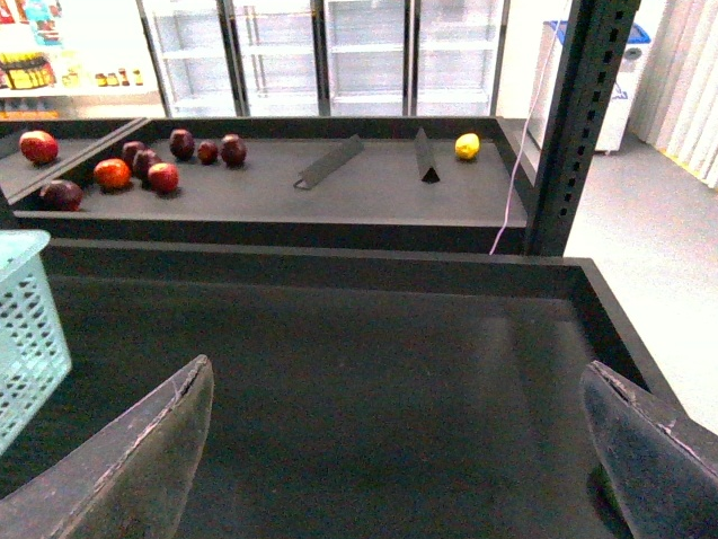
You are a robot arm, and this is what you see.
Could you estimate how far the yellow lemon at x=467, y=147 is from the camera?
Options: 193 cm | 439 cm | 128 cm | 291 cm
128 cm
Tell me the distance between the camera and the black upright post at x=568, y=124.
Options: 136 cm | 31 cm | 65 cm
65 cm
How far back from the lens is the spot at x=281, y=451?
Options: 240 cm | 52 cm | 112 cm | 515 cm
52 cm
please estimate depth for the spot at x=320, y=429
Options: 26 cm | 12 cm | 55 cm | 115 cm
55 cm
Do you think the spot at x=495, y=509 or the spot at x=24, y=214 is closer to the camera?
Options: the spot at x=24, y=214 | the spot at x=495, y=509
the spot at x=495, y=509
How far from the spot at x=24, y=214 is the black upright post at x=568, y=124?
Options: 36 cm | 62 cm | 21 cm | 106 cm
106 cm
